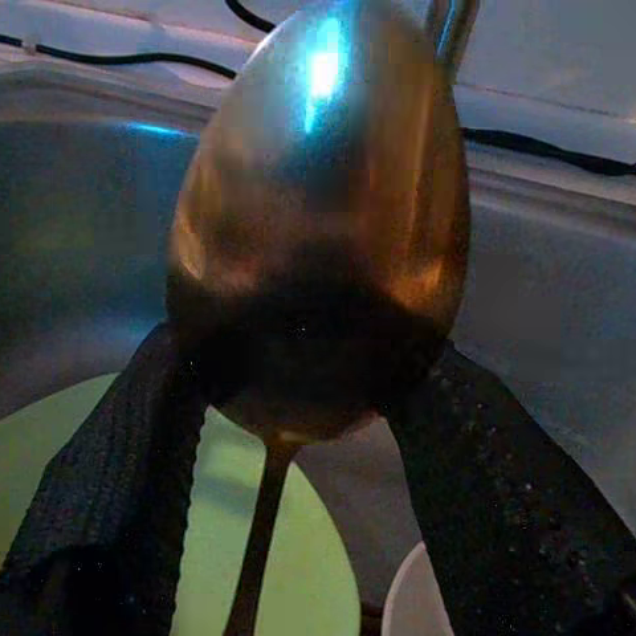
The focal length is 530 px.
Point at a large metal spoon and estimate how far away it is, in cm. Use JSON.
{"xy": [321, 231], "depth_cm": 7.4}
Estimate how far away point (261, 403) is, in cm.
8.7
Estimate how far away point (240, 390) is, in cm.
8.7
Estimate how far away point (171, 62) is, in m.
0.396
